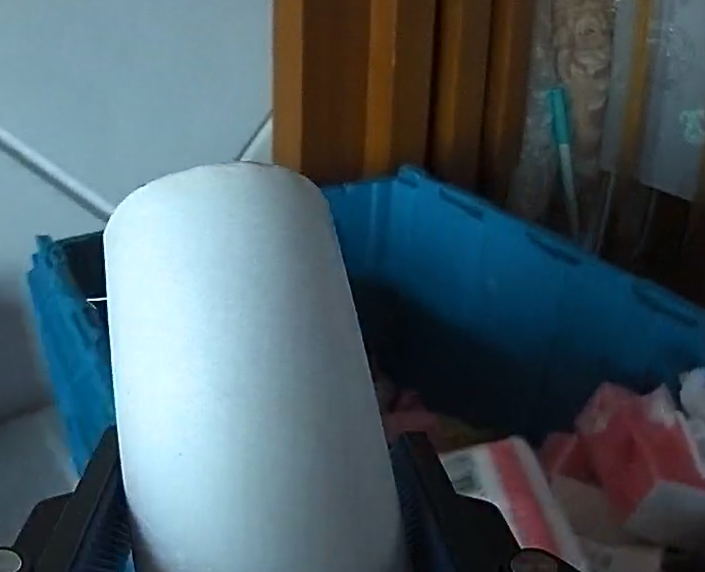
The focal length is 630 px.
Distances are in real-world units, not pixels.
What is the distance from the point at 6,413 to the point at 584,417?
2.172ft

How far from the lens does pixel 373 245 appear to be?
0.678 metres

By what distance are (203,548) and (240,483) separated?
0.037 ft

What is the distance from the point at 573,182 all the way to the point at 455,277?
67.5 centimetres

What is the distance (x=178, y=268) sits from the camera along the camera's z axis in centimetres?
10.0

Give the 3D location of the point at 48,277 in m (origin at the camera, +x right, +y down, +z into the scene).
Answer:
(-0.219, -0.006, 0.419)

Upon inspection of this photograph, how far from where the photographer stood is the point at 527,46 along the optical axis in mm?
993

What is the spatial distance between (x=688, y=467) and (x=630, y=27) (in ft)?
3.881

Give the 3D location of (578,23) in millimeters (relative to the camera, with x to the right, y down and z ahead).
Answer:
(443, -490, 1070)

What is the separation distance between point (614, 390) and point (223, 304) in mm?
383

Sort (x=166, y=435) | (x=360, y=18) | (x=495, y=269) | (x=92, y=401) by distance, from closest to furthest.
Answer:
1. (x=166, y=435)
2. (x=92, y=401)
3. (x=495, y=269)
4. (x=360, y=18)

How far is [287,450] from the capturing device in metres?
0.091

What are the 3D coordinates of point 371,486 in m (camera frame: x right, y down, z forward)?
(0.004, 0.032, 0.096)

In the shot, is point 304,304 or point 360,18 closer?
point 304,304

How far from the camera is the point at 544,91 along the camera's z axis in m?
1.078

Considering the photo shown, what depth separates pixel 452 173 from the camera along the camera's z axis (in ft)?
3.080

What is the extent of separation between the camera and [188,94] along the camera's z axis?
73.3 centimetres

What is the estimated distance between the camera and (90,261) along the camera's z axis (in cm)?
49.2

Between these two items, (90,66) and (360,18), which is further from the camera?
(360,18)

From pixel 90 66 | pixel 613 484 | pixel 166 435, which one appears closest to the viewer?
pixel 166 435

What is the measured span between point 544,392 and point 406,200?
0.798ft

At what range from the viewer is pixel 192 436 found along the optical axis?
0.091 metres

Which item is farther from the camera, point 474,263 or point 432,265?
point 432,265
